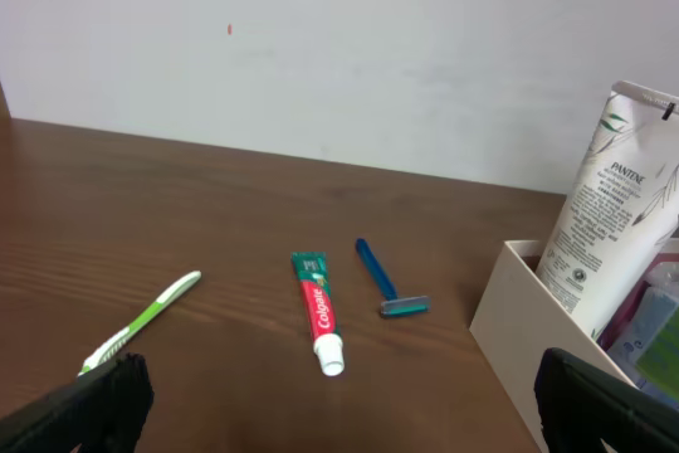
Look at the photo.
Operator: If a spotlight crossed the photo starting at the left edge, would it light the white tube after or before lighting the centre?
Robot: after
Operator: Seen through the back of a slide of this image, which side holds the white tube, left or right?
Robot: left
